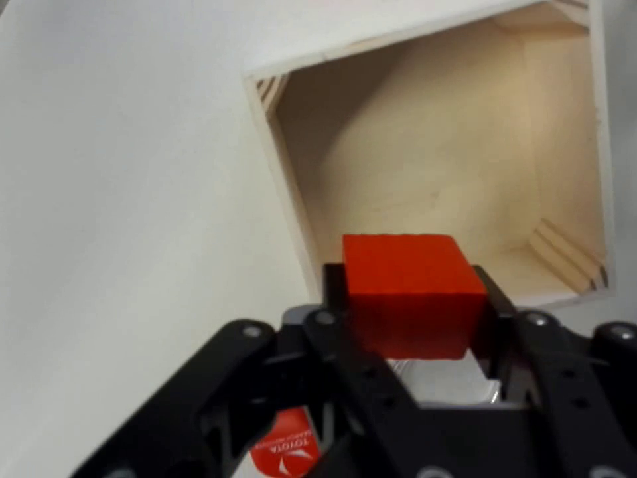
[request] Work out how far the spot at [235, 60] is from the camera's viewpoint. A rough figure will do. Answer in a sentence.
[reply] Along the camera's viewing axis, the spot at [235, 60] is 236 mm out.
[request] Between the spot at [184, 447] and the spot at [176, 105], which is at greater depth? Answer in a sentence.
[reply] Depth comparison of the spot at [184, 447] and the spot at [176, 105]: the farther is the spot at [176, 105].
[request] Pick the farther one: the spot at [616, 423] or the spot at [366, 30]. Answer in a sentence.
[reply] Depth comparison of the spot at [616, 423] and the spot at [366, 30]: the farther is the spot at [366, 30].
[request] distance camera the spot at [275, 25]
A rough figure will do. Answer in a sentence.
[reply] The depth of the spot at [275, 25] is 231 mm.
[request] More than 200 mm between the camera and the spot at [199, 295]? Reply YES or NO.
[reply] YES.
